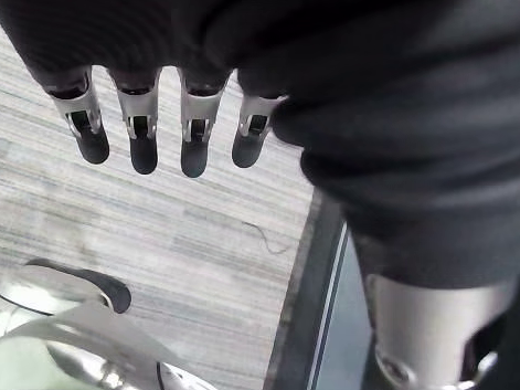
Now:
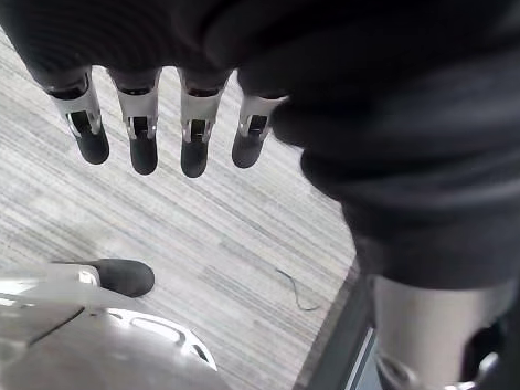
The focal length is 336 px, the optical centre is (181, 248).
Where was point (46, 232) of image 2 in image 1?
[10, 244]
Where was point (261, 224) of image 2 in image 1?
[219, 183]
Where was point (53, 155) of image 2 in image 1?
out of view
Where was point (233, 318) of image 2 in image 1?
[212, 278]
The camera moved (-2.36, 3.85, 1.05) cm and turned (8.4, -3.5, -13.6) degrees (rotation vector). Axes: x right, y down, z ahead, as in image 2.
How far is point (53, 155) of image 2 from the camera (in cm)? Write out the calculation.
In image 1: out of view, so can't triangulate
Estimated depth ~ 55.7 cm
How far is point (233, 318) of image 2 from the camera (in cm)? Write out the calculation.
In image 1: (212, 278)
Lens distortion: small
With the camera's turn undone = (212, 278) rotated by (-8.4, 3.5, 13.6) degrees = (220, 338)
Shift in y = 338 - 318 = 20 px
Pixels from centre = 338 - 248 = 90 px
Depth = (focal length * move down - pixels from centre * move ahead) / shift = (336 * 3.85 - 90 * 1.05) / 20 = (1293.6 - 94.5) / 20 = 1199.1 / 20 = 60.0 cm
